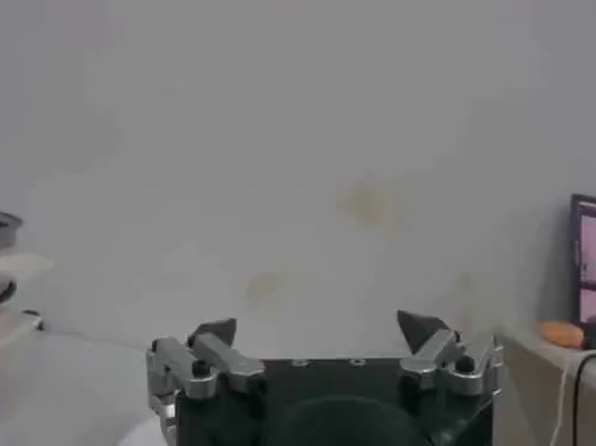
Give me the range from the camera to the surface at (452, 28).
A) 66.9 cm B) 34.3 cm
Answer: A
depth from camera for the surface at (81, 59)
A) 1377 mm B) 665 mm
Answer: B
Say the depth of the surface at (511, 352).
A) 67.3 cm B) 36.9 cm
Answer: A
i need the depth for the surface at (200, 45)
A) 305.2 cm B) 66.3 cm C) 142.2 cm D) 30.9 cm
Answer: B
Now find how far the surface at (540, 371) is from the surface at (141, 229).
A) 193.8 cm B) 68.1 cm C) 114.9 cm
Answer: B
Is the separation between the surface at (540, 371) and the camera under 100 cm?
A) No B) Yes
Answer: B
